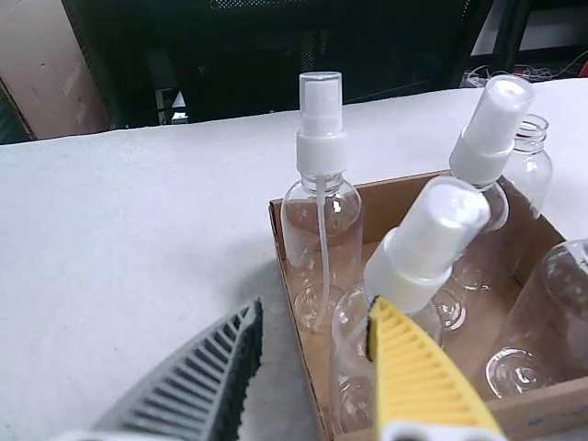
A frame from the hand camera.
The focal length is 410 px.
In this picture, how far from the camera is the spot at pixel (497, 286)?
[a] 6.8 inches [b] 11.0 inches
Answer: b
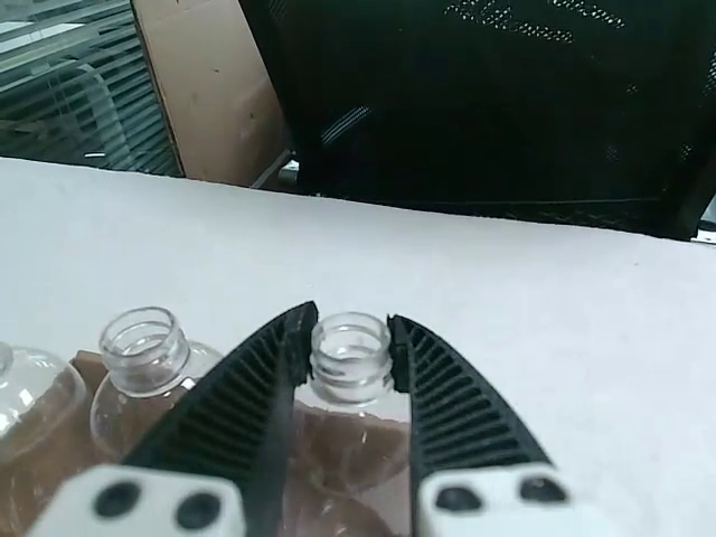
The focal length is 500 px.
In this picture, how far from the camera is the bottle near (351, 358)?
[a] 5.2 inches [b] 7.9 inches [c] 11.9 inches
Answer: a
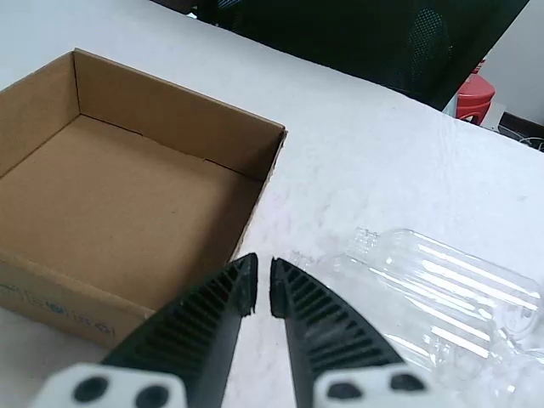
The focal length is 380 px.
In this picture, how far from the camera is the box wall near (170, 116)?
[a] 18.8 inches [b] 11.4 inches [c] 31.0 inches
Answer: b
